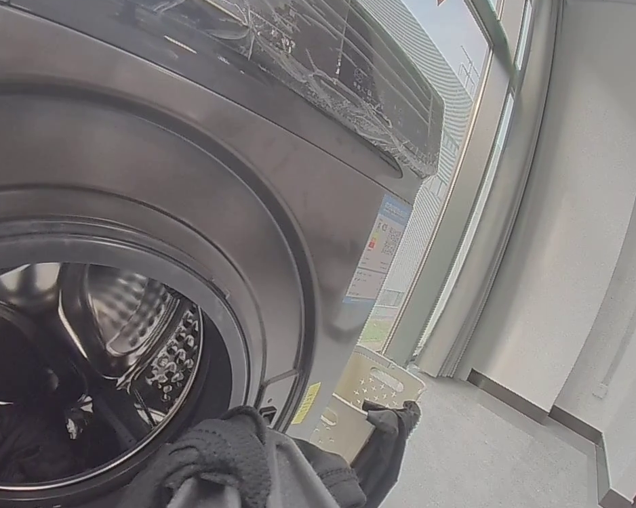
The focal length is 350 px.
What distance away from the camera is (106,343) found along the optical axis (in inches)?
18.95

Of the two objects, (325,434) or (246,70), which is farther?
(325,434)

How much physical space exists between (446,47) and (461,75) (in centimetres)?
22.6

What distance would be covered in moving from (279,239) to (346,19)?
0.559 feet

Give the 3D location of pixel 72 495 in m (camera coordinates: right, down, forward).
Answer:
(-0.242, 0.259, 0.264)

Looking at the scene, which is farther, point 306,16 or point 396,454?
point 396,454

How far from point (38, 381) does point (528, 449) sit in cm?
214.2

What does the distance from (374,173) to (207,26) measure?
0.618ft

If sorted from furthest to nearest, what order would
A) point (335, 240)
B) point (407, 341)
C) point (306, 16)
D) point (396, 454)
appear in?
point (407, 341) > point (396, 454) > point (335, 240) > point (306, 16)

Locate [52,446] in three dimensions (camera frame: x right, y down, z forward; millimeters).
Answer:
(-320, 250, 326)

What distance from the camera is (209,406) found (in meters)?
0.318

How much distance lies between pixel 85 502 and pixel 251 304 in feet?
0.943

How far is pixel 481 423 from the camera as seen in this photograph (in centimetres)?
172.4

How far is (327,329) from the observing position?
13.54 inches

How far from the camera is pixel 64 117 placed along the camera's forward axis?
0.134 metres

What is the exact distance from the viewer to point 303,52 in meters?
0.204

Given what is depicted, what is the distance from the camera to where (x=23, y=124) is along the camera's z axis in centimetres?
12.1

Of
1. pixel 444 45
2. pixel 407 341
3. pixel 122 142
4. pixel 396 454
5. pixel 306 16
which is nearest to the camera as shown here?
pixel 122 142

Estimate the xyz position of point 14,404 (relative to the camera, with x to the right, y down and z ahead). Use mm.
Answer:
(-410, 219, 351)

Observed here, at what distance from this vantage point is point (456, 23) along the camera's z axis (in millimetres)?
1513

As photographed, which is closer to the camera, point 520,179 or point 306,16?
point 306,16

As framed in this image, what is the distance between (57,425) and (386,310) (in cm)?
168.5

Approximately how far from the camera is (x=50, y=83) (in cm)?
11.8
